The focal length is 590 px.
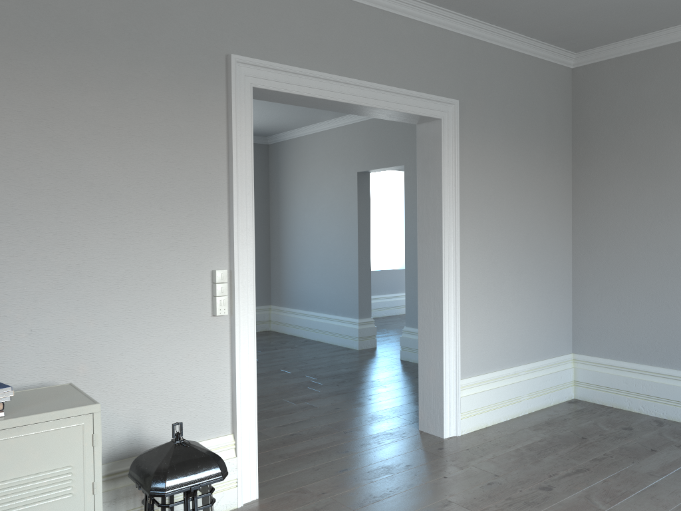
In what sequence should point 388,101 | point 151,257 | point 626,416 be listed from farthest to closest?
point 626,416
point 388,101
point 151,257

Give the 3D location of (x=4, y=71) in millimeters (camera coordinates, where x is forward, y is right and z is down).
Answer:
(2279, -1297, -696)

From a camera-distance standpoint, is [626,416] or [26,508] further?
[626,416]

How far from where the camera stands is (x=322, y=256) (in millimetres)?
7449

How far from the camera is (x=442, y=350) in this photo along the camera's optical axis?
3825mm

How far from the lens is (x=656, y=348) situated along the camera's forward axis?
4.27m

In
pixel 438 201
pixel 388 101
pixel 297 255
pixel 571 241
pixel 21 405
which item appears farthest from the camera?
pixel 297 255

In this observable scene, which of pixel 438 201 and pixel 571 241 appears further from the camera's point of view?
pixel 571 241

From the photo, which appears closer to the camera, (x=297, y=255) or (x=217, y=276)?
(x=217, y=276)

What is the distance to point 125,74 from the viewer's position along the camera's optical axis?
8.40 feet

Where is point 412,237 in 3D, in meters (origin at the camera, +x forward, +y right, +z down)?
(6.19, 0.76, -0.14)

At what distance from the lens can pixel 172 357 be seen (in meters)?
2.71

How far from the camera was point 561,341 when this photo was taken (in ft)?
15.4

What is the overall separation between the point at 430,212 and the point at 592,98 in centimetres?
181

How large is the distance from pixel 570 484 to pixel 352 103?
2.37 metres

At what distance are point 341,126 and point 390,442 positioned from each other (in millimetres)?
4308

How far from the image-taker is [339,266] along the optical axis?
719cm

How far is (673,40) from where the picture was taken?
4.12 metres

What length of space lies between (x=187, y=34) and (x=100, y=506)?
2.01 meters

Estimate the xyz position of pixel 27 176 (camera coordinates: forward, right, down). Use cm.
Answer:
(233, -124, -30)

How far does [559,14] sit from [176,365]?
3.19 metres

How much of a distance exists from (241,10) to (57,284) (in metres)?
1.56

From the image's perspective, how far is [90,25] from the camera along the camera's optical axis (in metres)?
2.47
